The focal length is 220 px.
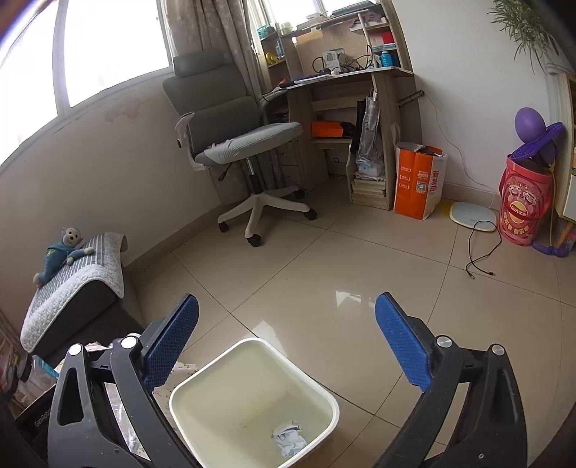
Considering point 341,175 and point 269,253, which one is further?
point 341,175

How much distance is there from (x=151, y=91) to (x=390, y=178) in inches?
54.96

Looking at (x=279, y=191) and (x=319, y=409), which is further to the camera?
(x=279, y=191)

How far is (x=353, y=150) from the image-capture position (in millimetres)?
1059

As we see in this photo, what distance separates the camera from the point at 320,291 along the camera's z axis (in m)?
0.752

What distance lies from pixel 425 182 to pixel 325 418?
937 mm

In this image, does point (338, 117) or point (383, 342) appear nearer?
point (383, 342)

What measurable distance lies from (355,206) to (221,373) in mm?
1062

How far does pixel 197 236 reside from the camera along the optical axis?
1.320m

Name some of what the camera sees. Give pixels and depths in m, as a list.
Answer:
- white bin (187, 392): 0.283 m

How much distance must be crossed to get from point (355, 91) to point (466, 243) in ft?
3.331

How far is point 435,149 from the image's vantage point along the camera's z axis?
0.890 metres

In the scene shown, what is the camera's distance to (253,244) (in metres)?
1.069

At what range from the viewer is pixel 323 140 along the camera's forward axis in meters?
1.296

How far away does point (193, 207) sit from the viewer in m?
1.315

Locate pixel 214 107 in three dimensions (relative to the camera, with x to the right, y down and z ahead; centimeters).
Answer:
(-40.0, -68.7, 100.8)

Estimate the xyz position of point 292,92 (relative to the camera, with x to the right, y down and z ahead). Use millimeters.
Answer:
(27, -871, 1159)

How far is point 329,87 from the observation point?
1172 mm
